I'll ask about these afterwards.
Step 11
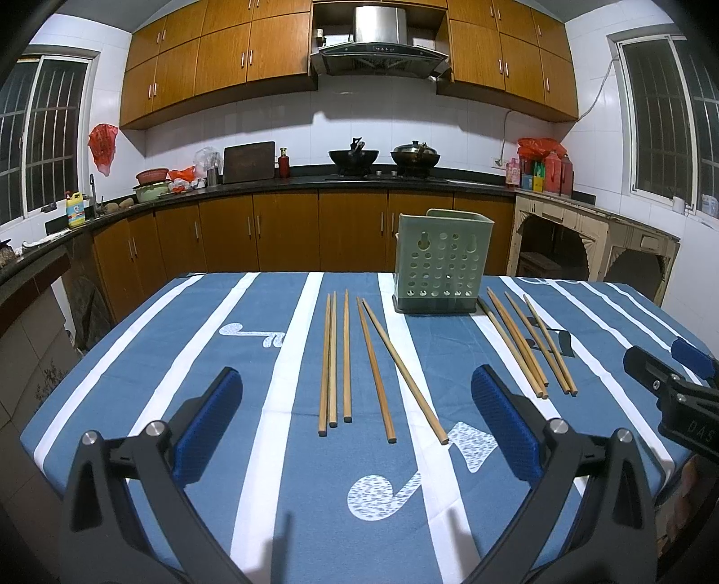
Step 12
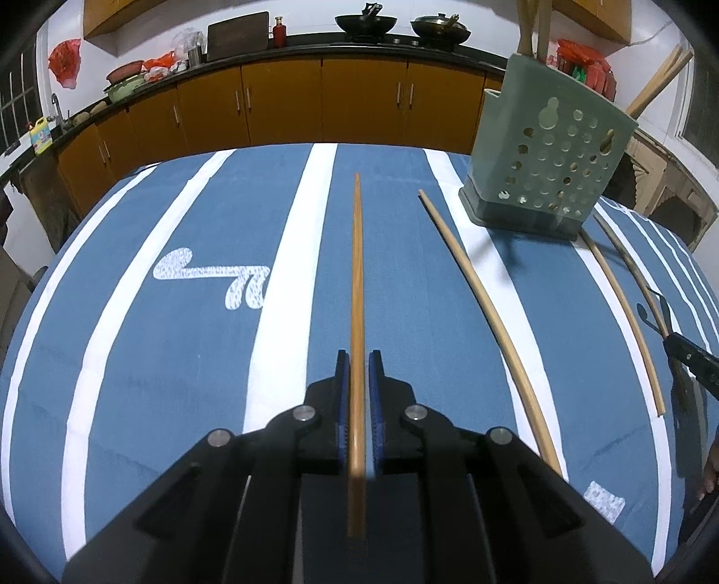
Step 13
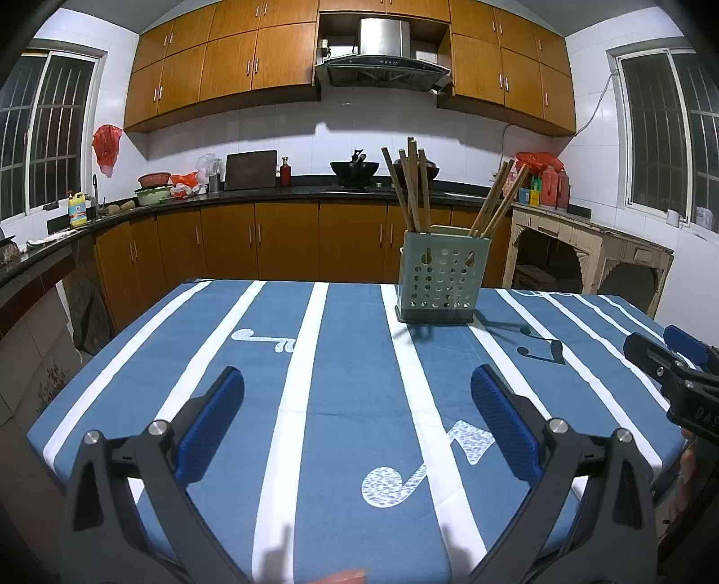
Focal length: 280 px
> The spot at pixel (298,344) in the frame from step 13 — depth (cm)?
It's roughly 36.0 centimetres from the lens.
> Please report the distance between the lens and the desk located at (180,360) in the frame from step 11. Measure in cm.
It's 27.9 centimetres away.
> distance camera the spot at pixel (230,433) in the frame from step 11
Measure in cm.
The spot at pixel (230,433) in the frame from step 11 sits about 19.9 centimetres away.
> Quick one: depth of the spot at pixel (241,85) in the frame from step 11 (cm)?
Estimated at 130.9 centimetres.
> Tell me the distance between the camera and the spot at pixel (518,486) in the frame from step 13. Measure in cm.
16.1 centimetres.
